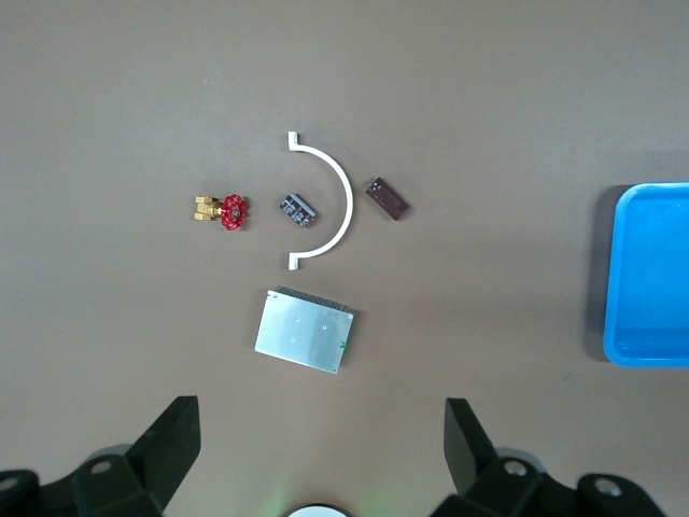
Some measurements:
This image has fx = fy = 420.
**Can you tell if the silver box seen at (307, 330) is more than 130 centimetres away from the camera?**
No.

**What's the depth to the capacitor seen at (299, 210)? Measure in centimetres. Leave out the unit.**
60.4

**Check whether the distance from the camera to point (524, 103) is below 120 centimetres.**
Yes.

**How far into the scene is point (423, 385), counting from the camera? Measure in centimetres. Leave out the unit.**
66.2

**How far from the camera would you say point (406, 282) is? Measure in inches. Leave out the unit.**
25.0

